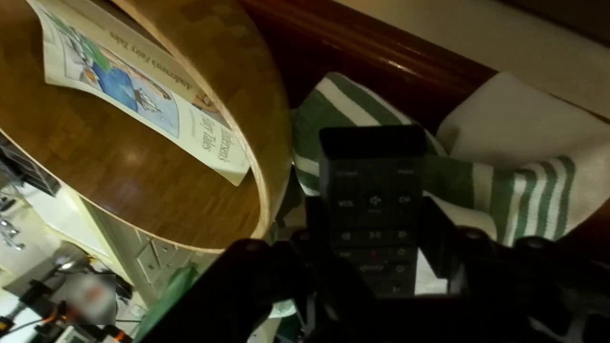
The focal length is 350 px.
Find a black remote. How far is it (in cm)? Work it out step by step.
Position in the image: (371, 161)
Edges: (327, 211), (418, 211)
Apparent size = 418 - 327 = 91 px
Actual size: about 4.1 cm
Depth = focal length * actual size / apparent size = 350 * 4.1 / 91 = 15.8 cm
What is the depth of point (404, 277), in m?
0.165
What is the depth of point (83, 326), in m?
0.856
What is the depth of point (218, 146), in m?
0.297
